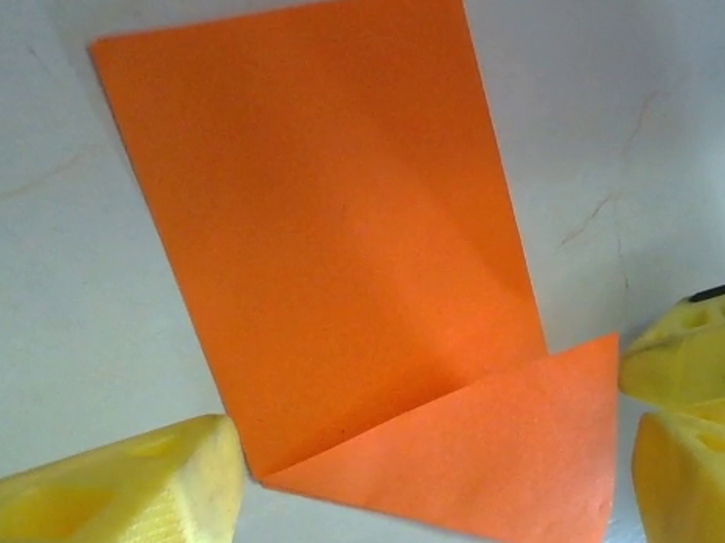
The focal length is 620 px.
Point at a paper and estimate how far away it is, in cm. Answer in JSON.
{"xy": [332, 233], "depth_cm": 14.8}
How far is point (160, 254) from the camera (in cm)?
12.1
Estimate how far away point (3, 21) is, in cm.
10.5
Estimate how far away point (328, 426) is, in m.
0.145
